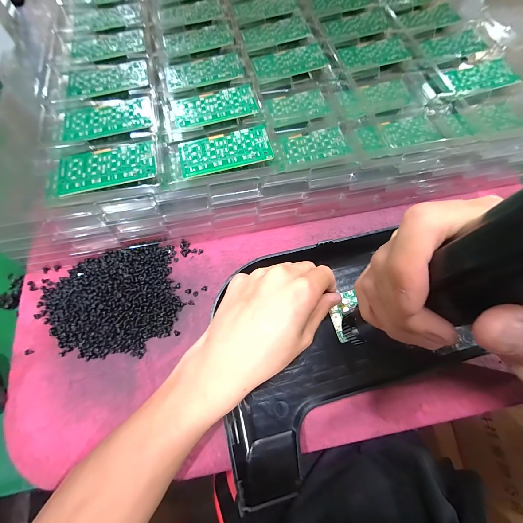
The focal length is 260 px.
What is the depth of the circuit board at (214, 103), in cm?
30.4
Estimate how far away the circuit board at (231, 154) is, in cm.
27.8
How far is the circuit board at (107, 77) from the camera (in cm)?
31.8
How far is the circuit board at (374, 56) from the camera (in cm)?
36.0
